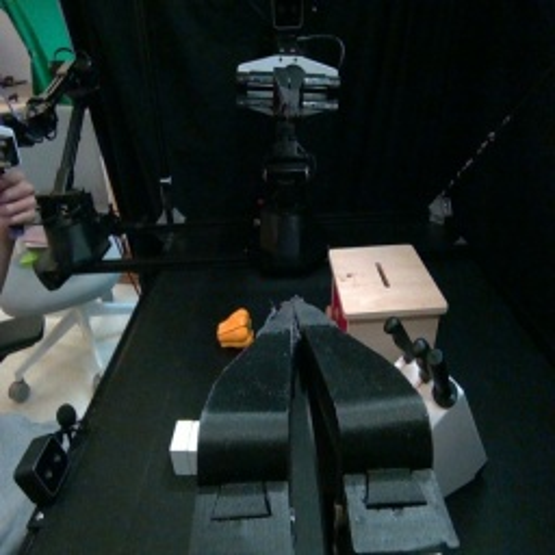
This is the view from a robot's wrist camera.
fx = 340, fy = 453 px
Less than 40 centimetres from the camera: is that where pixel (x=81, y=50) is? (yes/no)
No.

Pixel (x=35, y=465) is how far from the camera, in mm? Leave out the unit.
436

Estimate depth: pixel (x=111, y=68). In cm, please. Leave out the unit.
84.7

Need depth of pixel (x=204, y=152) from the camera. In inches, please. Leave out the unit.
36.5

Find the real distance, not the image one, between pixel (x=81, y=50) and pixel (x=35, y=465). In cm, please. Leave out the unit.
72.5

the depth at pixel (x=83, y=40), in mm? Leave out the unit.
817

